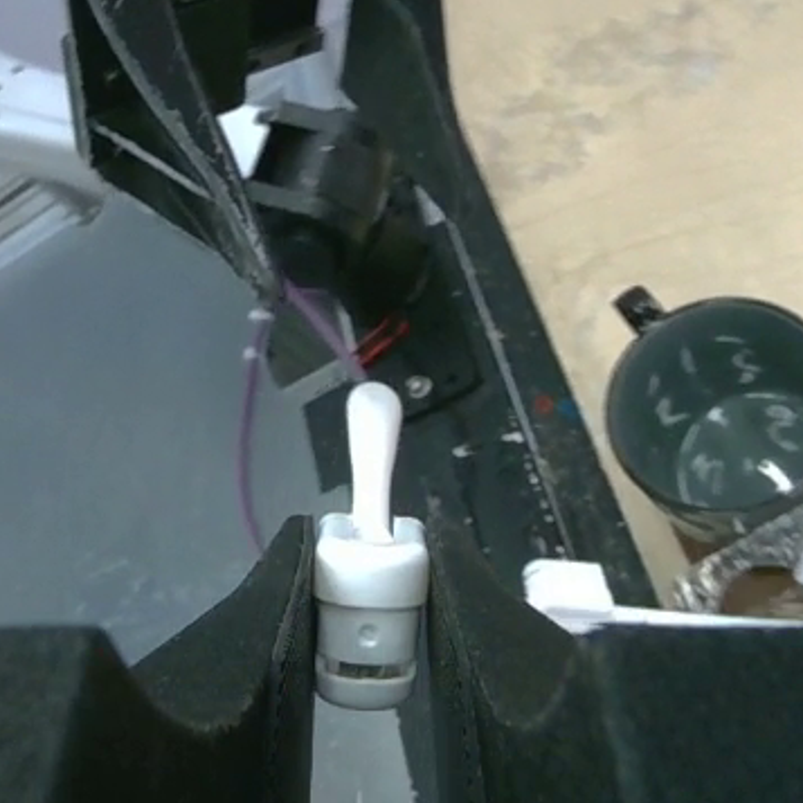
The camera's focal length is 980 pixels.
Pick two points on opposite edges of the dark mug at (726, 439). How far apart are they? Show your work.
Physical span: about 9.6 cm
Endpoints: (718, 539), (739, 297)
Span in the image = sqrt((739 - 718)^2 + (539 - 297)^2) = 243 px
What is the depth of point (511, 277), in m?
0.604
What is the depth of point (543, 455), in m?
0.534
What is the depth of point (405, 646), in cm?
12.9
